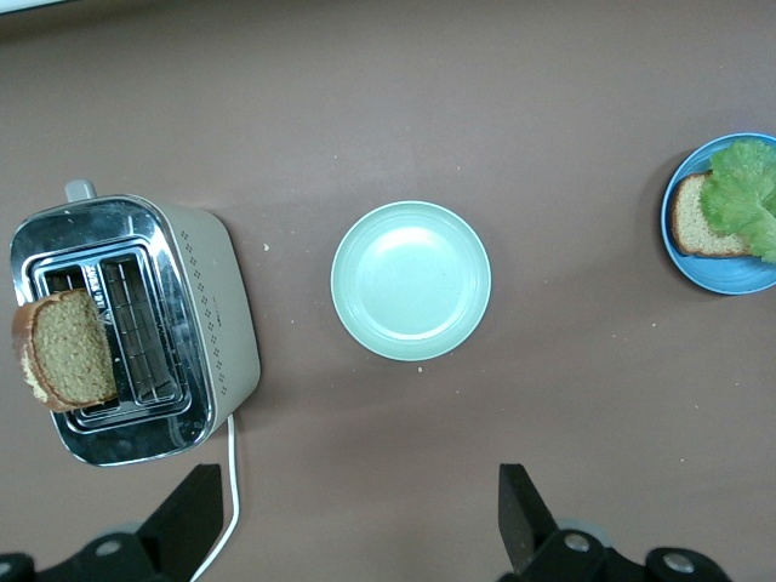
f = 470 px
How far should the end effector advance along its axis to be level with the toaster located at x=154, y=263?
approx. 26.3 centimetres
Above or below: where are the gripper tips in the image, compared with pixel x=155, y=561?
above
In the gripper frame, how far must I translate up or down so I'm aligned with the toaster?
6.9 centimetres up
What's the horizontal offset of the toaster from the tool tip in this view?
20.4 centimetres left
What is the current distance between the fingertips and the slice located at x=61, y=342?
approx. 36.7 centimetres
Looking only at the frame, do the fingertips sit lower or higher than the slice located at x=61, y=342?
lower
